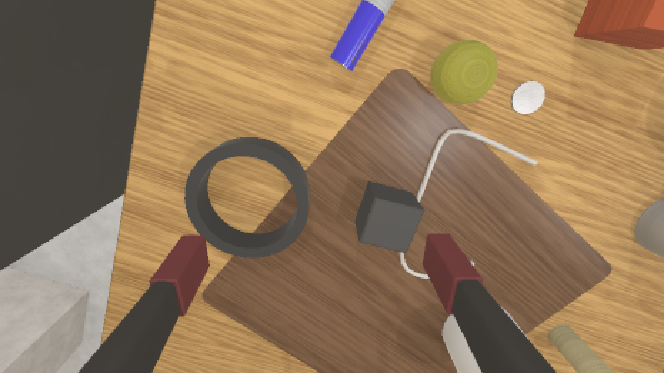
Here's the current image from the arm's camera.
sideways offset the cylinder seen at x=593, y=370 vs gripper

230 mm to the right.

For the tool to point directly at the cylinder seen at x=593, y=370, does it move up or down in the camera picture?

Down.

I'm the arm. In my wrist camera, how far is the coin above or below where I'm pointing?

36 mm up.

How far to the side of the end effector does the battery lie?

34 mm to the right.

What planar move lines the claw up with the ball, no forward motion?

89 mm to the right / 55 mm up.

